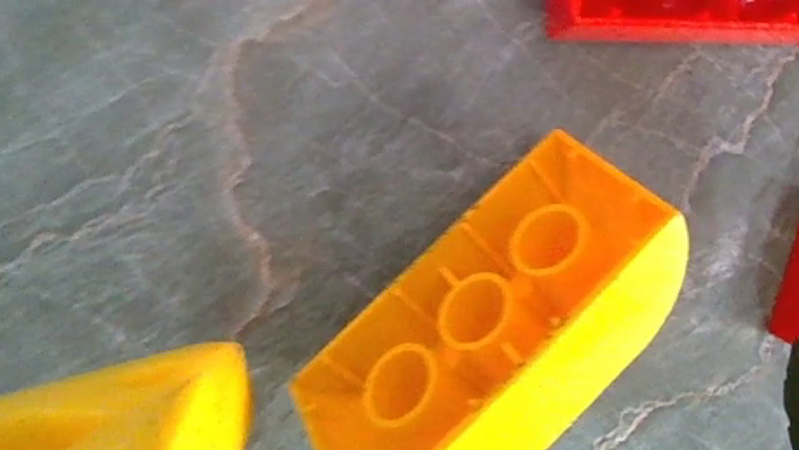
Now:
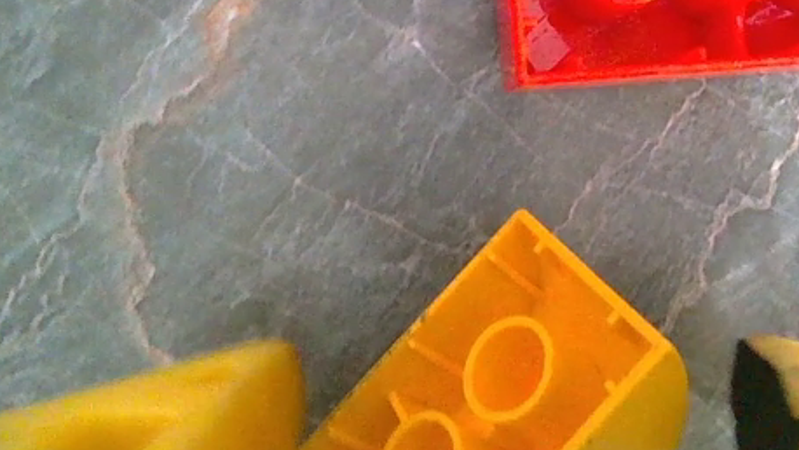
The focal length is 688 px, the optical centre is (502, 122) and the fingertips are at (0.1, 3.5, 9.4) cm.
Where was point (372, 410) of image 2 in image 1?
[428, 278]
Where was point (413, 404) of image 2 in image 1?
[462, 274]
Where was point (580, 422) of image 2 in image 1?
[609, 270]
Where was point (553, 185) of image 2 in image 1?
[576, 119]
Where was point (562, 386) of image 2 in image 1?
[592, 249]
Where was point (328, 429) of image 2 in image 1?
[392, 292]
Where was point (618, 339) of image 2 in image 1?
[639, 213]
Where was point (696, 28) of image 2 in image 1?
[701, 1]
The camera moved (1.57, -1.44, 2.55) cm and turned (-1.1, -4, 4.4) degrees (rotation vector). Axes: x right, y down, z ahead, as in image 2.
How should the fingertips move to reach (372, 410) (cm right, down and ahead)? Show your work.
In image 1: (428, 278)
Lens distortion: small
Corrected for the turn = (428, 278) rotated by (1.1, 4, -4.4) degrees = (488, 267)
Parallax in y = 267 - 410 = -143 px
Pixels from centre = 267 - 122 = 145 px
Depth = (focal length * move down - pixels from centre * move ahead) / parallax = (688 * (-1.44) - 145 * 2.55) / (-143) = (-990.72 - 369.75) / (-143) = -1360.47 / (-143) = 9.5 cm
Right of the camera = (x - centre x) * depth / focal length = (372 - 502) * 9.5 / 688 = -1.8 cm
Down from the camera = (y - centre y) * depth / focal length = (410 - 122) * 9.5 / 688 = 4.0 cm
From the fingertips = (right, down, depth) - fingertips = (-1.8, 4.0, 9.5) - (0.1, 3.5, 9.4) = (-1.9, 0.5, 0.1) cm
Between the fingers? yes
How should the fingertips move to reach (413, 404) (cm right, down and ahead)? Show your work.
In image 1: (462, 274)
Lens distortion: small
Corrected for the turn = (462, 274) rotated by (1.1, 4, -4.4) degrees = (521, 261)
Parallax in y = 261 - 404 = -143 px
Pixels from centre = 261 - 122 = 139 px
Depth = (focal length * move down - pixels from centre * move ahead) / parallax = (688 * (-1.44) - 139 * 2.55) / (-143) = (-990.72 - 354.45) / (-143) = -1345.17 / (-143) = 9.4 cm
Right of the camera = (x - centre x) * depth / focal length = (413 - 502) * 9.4 / 688 = -1.2 cm
Down from the camera = (y - centre y) * depth / focal length = (404 - 122) * 9.4 / 688 = 3.9 cm
From the fingertips = (right, down, depth) - fingertips = (-1.2, 3.9, 9.4) - (0.1, 3.5, 9.4) = (-1.3, 0.4, 0.0) cm
Between the fingers? yes
